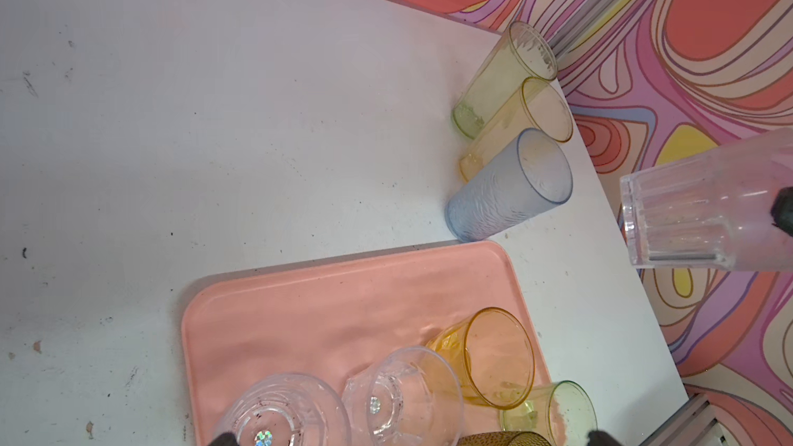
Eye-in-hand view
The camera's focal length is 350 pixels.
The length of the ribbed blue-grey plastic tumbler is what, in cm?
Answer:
14.9 cm
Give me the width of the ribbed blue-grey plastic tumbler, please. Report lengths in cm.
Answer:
7.0 cm
